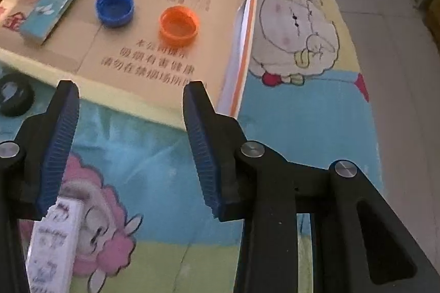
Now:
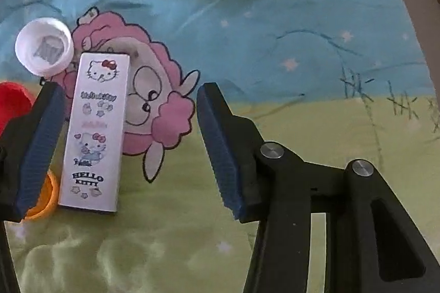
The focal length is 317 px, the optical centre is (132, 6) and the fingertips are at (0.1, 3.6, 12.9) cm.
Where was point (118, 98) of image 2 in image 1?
[69, 235]
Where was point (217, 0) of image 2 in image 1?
[170, 146]
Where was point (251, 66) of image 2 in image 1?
[192, 213]
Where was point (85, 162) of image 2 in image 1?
[41, 279]
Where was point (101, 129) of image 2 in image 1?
[54, 258]
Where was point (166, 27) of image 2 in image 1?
[118, 173]
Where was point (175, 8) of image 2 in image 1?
[128, 154]
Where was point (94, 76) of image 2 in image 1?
[50, 215]
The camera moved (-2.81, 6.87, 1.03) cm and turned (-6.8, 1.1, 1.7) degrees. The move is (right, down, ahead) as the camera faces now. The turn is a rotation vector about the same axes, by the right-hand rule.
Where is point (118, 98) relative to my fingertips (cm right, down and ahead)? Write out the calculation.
In image 1: (69, 235)
Lens distortion: too large to triangulate
Depth by eye ≈ 14.1 cm
Right of the camera = (x - centre x) × depth / focal length = (118 - 132) × 14.1 / 317 = -0.6 cm
Down from the camera = (y - centre y) × depth / focal length = (98 - 6) × 14.1 / 317 = 4.1 cm
Offset = (right, down, depth) - fingertips = (-0.6, 4.1, 14.1) - (0.1, 3.6, 12.9) = (-0.7, 0.5, 1.2) cm
Between the fingers? maybe
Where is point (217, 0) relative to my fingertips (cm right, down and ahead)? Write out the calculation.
In image 1: (170, 146)
Lens distortion: too large to triangulate
Depth by eye ≈ 18.4 cm
Right of the camera = (x - centre x) × depth / focal length = (217 - 132) × 18.4 / 317 = 4.9 cm
Down from the camera = (y - centre y) × depth / focal length = (0 - 6) × 18.4 / 317 = -0.3 cm
Offset = (right, down, depth) - fingertips = (4.9, -0.3, 18.4) - (0.1, 3.6, 12.9) = (4.8, -3.9, 5.5) cm
Between the fingers? no
